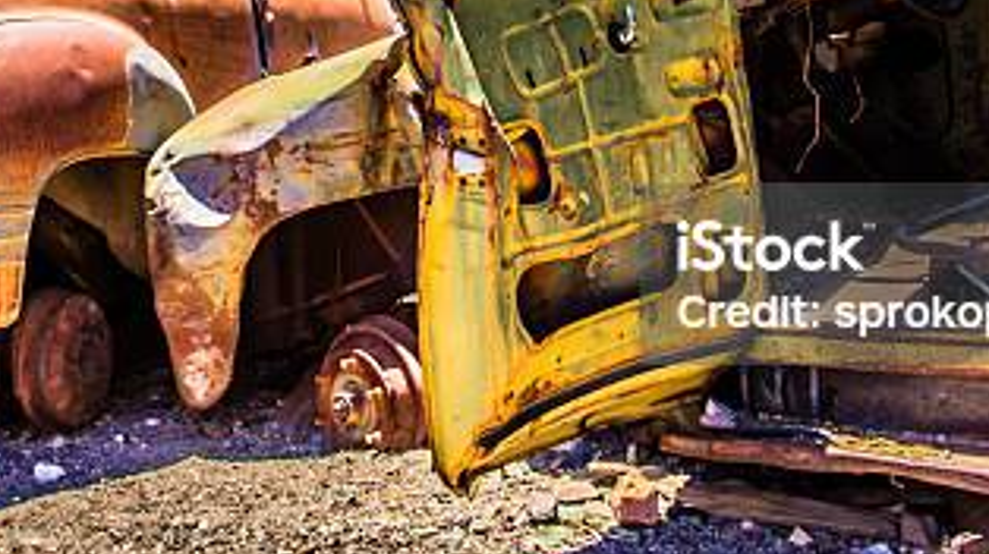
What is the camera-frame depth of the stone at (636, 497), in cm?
459.0
